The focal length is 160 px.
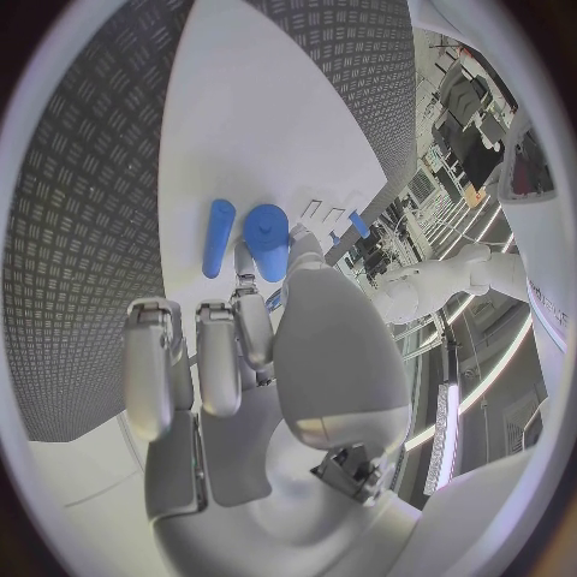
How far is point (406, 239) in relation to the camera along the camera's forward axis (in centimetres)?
63.2

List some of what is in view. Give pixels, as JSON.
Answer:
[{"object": "blue cylinder", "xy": [268, 239]}]

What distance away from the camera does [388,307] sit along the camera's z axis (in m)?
0.325

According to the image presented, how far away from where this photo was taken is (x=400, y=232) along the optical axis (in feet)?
2.093
